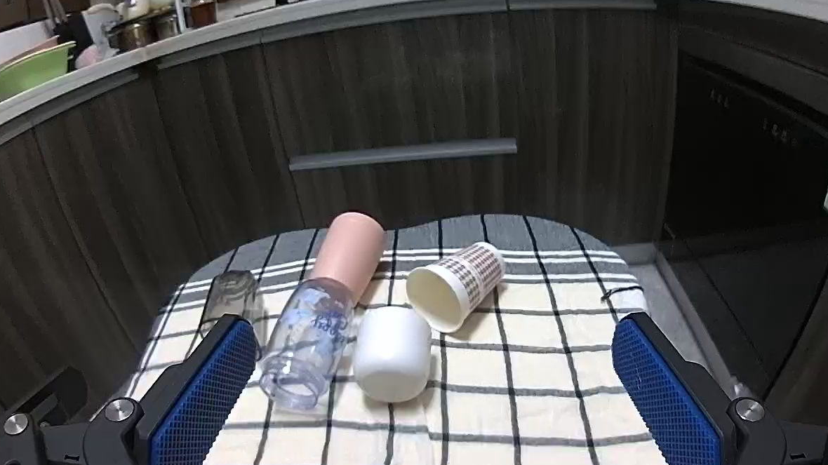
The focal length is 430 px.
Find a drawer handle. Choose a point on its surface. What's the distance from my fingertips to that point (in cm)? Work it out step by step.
Where the fingertips would meet: pixel (436, 314), depth ≈ 12.9 cm
Drawer handle: pixel (464, 146), depth ≈ 104.5 cm
Forward = object depth − fingertip depth = 104.5 − 12.9 = 91.6 cm
Right of the fingertips ≈ 7.5 cm
Down from the fingertips ≈ -15.5 cm
Straight-line distance = √(forward² + right² + down²) = √(91.6² + 7.5² + (-15.5)²) = 93.2 cm
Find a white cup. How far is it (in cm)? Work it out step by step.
Pixel: (445, 289)
Edges: (435, 262), (480, 302)
Apparent size = √((480 − 435)² + (302 − 262)²) = 60 px
True size ≈ 6.1 cm
Distance from the camera = focal length × true size / apparent size = 430 × 6.1 / 60 = 43.7 cm
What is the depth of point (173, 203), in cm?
110.8
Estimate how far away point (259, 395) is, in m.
0.362
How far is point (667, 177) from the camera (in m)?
1.006
